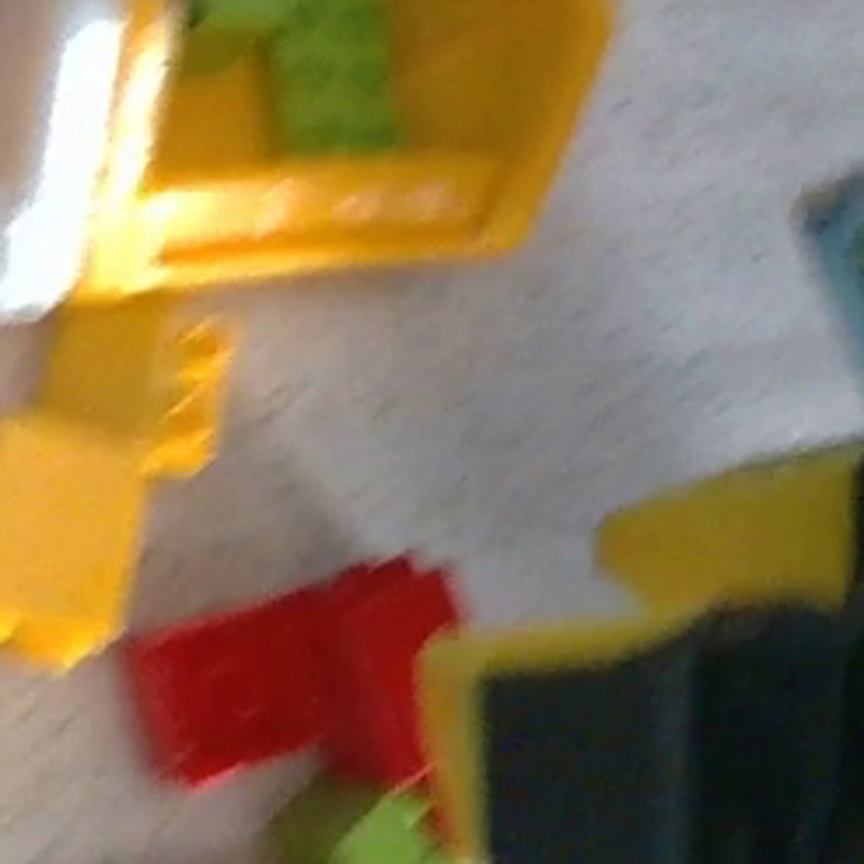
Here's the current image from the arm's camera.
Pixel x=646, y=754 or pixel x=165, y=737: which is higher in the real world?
The one that's higher is pixel x=646, y=754.
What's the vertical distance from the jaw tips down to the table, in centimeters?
The fingertips are 20.1cm off the table.
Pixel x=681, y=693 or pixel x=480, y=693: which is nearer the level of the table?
Of pixel x=681, y=693 and pixel x=480, y=693, pixel x=480, y=693 is lower.
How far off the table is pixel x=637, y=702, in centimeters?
Measured up from the table, pixel x=637, y=702 is at 13.3cm.
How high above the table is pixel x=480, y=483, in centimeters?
Measured up from the table, pixel x=480, y=483 is at 0.0cm.
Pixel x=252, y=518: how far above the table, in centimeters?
Pixel x=252, y=518 is 0.0cm above the table.
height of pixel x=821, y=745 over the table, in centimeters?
Measured up from the table, pixel x=821, y=745 is at 15.1cm.
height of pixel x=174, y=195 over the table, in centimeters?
Pixel x=174, y=195 is 4.6cm above the table.
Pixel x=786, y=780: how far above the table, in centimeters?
Relative to the table, the height of pixel x=786, y=780 is 14.3cm.
